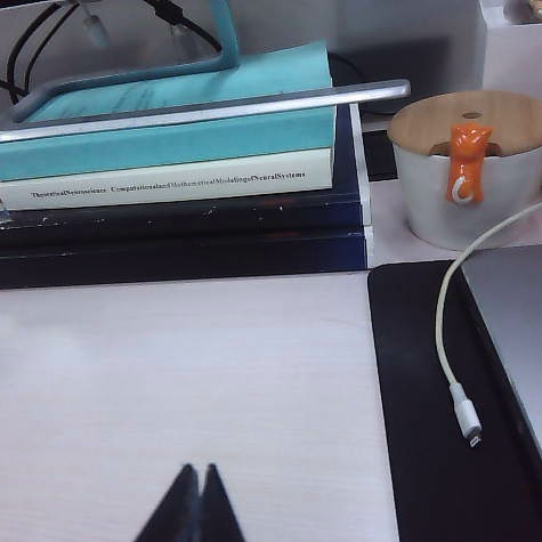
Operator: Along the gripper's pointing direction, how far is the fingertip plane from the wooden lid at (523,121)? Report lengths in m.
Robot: 0.269
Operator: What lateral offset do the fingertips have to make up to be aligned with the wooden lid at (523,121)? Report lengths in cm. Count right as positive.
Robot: 17.2
